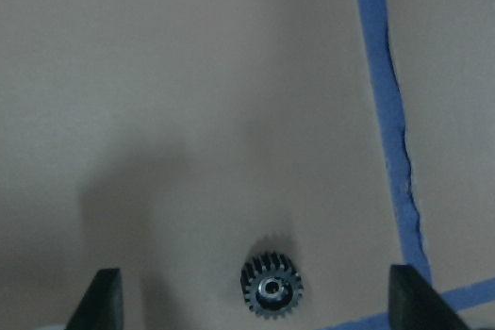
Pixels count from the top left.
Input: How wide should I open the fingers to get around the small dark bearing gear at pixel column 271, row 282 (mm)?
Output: 21 millimetres
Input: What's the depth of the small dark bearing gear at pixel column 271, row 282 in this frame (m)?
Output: 0.159 metres
